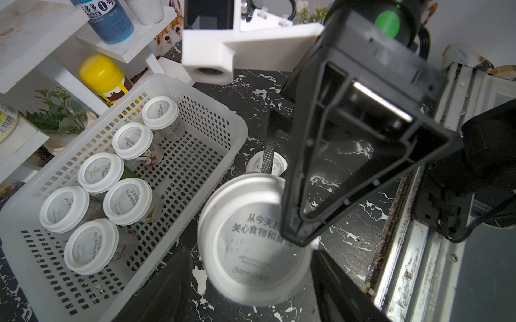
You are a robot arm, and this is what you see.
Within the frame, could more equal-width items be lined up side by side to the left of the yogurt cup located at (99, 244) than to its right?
no
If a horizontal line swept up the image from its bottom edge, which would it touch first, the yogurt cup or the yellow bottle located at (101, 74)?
the yogurt cup
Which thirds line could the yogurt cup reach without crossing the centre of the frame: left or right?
left
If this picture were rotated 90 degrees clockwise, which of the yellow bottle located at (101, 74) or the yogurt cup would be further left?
the yogurt cup
